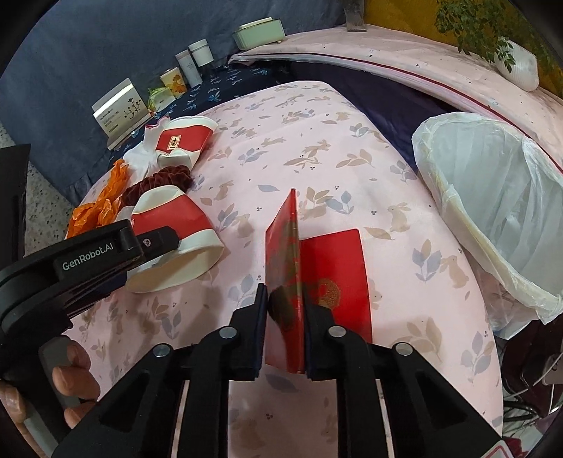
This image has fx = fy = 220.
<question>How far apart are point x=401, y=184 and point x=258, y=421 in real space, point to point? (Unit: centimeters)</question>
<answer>roughly 19.9 cm</answer>
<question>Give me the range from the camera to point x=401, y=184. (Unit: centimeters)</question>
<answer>Roughly 15.7 cm.</answer>
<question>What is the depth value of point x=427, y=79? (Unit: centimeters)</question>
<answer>Looks like 23.0 cm.</answer>
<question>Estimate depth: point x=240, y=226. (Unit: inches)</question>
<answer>It's roughly 7.1 in from the lens.</answer>
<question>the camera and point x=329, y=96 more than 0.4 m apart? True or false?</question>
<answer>false</answer>
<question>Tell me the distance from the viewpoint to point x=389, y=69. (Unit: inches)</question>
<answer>Depth: 11.0 in.</answer>
